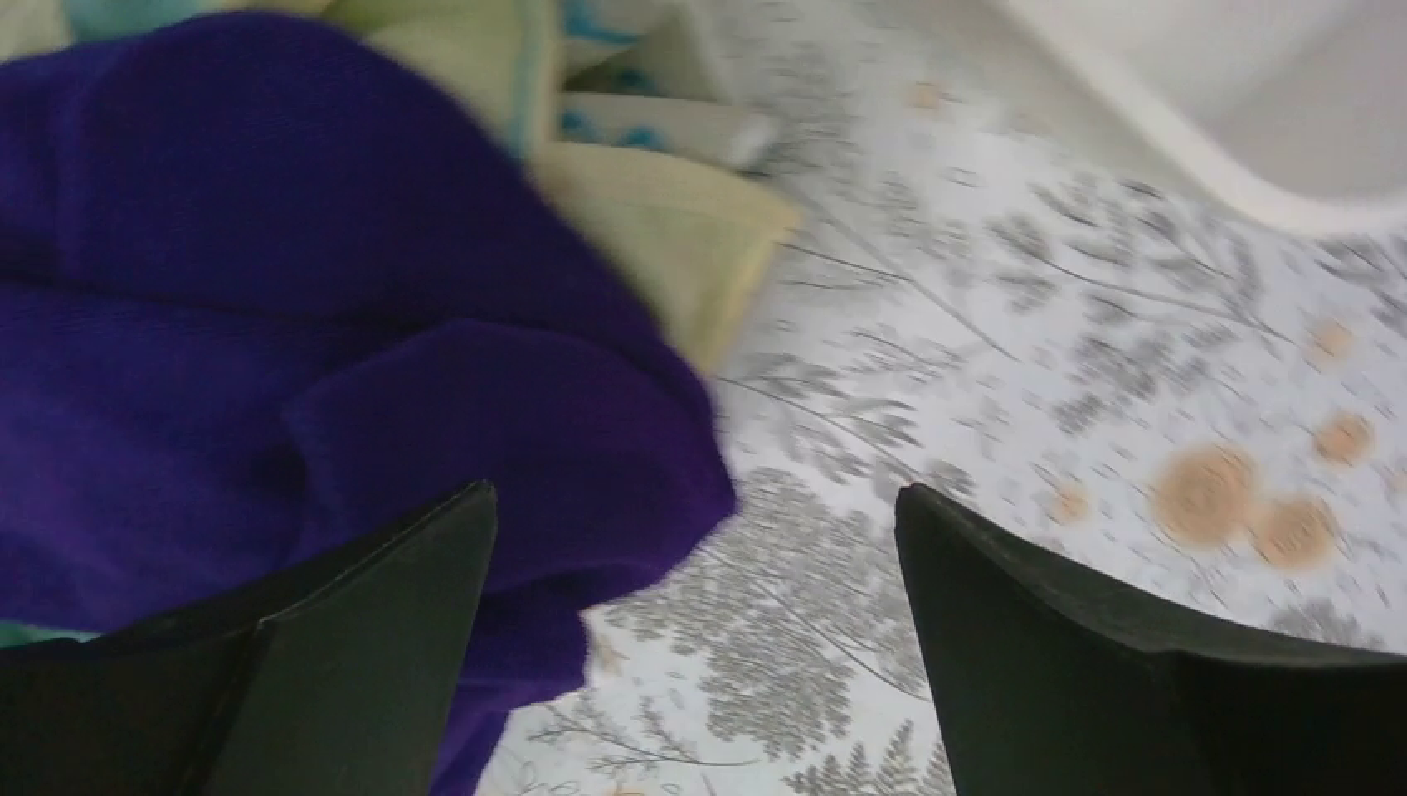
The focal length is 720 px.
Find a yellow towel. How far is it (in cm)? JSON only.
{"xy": [686, 224], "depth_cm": 20.6}
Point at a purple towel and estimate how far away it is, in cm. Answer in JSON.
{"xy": [319, 332], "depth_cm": 16.4}
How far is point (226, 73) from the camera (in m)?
0.165
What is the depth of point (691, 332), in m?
0.224
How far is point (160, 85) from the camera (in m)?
0.160
